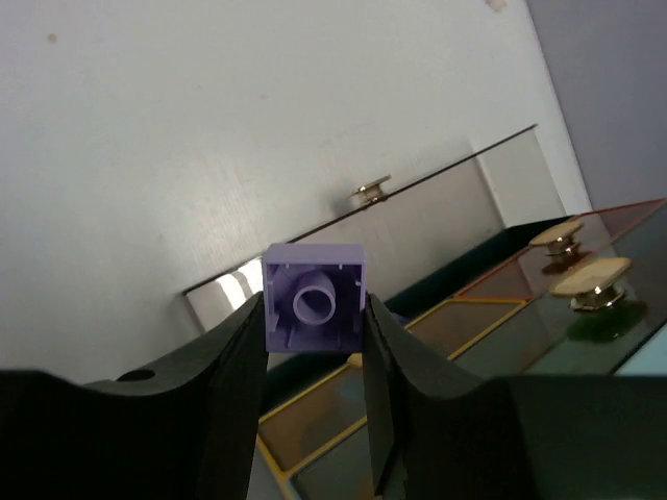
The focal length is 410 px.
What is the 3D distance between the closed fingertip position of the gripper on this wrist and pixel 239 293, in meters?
0.188

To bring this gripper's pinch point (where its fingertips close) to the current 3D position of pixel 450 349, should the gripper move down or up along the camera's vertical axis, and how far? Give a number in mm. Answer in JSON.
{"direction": "down", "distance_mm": 33}

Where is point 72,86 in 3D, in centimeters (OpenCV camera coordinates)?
(-18.7, -12.1, 28.9)

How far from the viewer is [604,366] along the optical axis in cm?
14.9

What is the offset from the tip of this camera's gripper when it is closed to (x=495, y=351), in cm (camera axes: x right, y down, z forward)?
(8.3, 2.9, 4.5)

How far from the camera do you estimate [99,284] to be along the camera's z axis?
0.941ft

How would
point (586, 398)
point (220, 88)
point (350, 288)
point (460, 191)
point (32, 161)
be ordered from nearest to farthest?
point (586, 398) → point (350, 288) → point (32, 161) → point (220, 88) → point (460, 191)

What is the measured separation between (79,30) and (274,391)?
11.99 inches

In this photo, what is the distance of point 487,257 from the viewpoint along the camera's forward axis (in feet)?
1.371

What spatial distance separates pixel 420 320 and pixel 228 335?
0.670 ft

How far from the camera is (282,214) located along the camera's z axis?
0.343m

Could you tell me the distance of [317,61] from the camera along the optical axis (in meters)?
0.365

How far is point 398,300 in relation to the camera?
0.375 m

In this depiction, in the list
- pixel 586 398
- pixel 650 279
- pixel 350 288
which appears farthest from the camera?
pixel 650 279

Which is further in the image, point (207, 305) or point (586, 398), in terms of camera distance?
point (207, 305)

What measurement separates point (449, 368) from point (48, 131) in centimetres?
31.8

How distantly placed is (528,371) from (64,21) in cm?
37.0

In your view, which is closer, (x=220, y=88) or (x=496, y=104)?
(x=220, y=88)

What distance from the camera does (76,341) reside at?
0.279m

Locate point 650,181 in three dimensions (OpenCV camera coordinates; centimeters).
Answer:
(34.3, -8.1, 43.6)

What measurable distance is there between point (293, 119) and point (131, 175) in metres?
0.139

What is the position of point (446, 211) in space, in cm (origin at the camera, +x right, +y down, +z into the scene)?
(11.3, -4.4, 40.8)

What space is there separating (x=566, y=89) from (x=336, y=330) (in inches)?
19.27

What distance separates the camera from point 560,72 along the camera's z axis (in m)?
0.477

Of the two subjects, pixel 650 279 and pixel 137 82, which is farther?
pixel 137 82

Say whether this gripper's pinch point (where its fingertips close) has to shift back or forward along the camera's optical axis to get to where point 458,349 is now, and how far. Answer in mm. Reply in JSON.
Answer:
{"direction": "forward", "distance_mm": 64}

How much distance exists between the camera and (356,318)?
0.447ft
